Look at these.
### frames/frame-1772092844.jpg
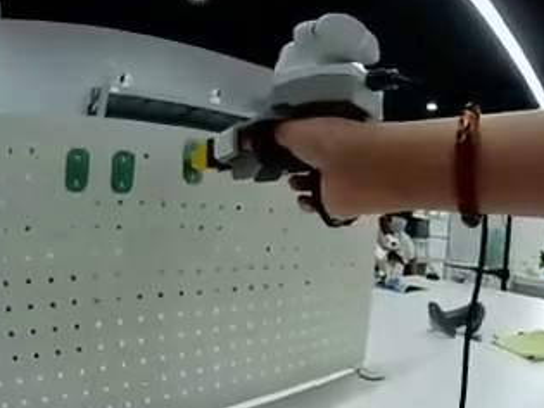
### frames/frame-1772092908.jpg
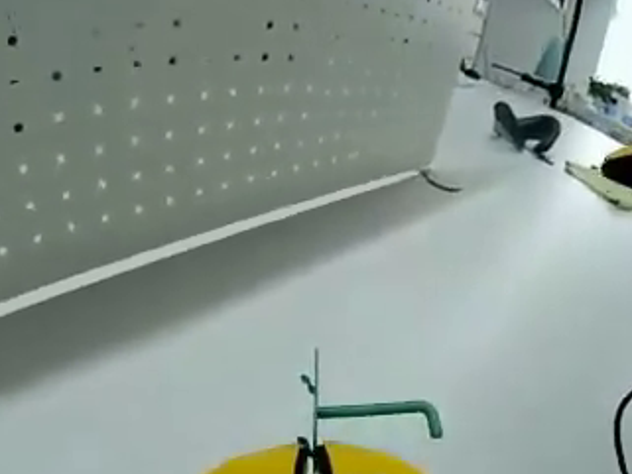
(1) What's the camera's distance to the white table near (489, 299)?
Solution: Approximately 34.3 cm
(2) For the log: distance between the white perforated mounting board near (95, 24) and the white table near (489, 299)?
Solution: Approximately 36.3 cm
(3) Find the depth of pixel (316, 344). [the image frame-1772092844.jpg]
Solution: Approximately 55.2 cm
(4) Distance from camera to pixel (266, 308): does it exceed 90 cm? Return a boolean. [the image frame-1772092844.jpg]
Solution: False
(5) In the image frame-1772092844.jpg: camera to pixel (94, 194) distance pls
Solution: Approximately 35.6 cm
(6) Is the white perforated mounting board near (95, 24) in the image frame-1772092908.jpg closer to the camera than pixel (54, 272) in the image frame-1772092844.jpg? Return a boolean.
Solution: True
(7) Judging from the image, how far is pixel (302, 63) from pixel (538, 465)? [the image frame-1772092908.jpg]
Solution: Approximately 34.0 cm
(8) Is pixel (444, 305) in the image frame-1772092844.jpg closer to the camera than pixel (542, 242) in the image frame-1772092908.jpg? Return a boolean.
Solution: False
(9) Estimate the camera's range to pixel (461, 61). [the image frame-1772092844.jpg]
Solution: Approximately 350.0 cm
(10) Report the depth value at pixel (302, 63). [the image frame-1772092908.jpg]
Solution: Approximately 31.9 cm
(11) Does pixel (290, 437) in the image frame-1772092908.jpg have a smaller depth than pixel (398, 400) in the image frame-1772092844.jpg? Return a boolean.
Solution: True
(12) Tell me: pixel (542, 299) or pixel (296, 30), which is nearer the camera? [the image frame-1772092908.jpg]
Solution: Pixel (296, 30)
